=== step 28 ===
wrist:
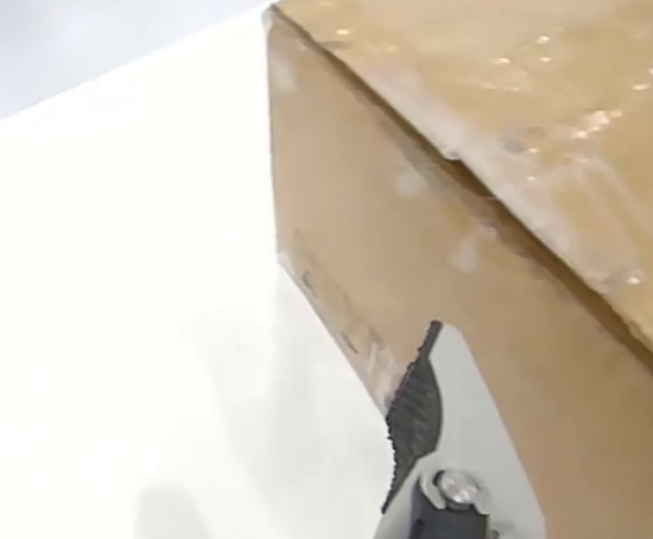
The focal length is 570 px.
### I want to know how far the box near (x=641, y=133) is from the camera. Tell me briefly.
19.7 cm from the camera.

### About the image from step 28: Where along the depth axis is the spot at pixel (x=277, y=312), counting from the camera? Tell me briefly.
Estimated at 33.7 cm.

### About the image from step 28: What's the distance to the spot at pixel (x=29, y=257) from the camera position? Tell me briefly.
Estimated at 35.5 cm.

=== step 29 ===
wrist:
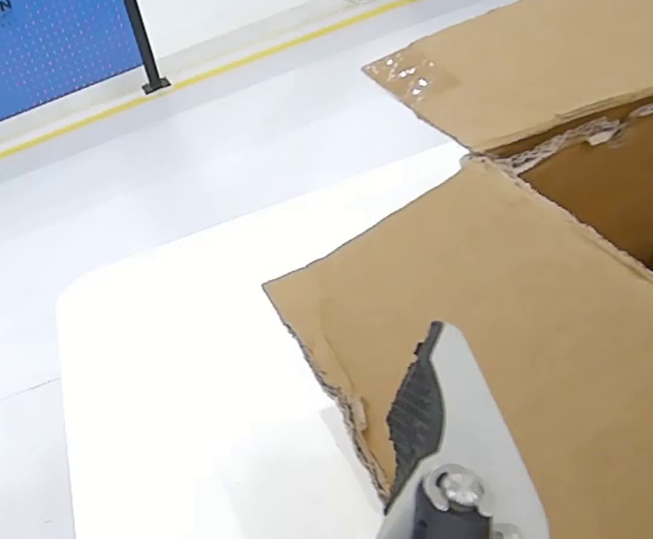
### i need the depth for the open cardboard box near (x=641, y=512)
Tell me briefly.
I'd estimate 18.8 cm.

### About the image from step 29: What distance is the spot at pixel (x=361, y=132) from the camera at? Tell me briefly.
Depth: 209.8 cm.

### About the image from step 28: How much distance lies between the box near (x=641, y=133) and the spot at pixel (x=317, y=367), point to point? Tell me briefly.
About 17.7 cm apart.

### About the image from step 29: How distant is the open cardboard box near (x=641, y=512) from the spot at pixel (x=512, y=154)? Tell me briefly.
It's about 18.0 cm.

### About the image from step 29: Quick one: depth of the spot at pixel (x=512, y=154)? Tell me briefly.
The spot at pixel (x=512, y=154) sits about 31.8 cm away.

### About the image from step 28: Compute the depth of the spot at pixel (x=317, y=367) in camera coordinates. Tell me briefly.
Maybe 31.8 cm.

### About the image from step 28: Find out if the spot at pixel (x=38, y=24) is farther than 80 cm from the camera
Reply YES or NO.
YES

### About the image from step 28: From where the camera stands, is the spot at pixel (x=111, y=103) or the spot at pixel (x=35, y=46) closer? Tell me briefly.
The spot at pixel (x=111, y=103) is the nearer one.

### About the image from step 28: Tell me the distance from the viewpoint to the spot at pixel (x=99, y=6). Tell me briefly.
I'd estimate 181.3 cm.

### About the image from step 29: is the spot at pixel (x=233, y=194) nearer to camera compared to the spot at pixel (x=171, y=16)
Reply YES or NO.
YES

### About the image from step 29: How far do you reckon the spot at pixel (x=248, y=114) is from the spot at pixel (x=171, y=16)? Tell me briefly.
Best guess: 75.8 cm.

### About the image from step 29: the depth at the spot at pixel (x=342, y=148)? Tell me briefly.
The depth is 203.0 cm.

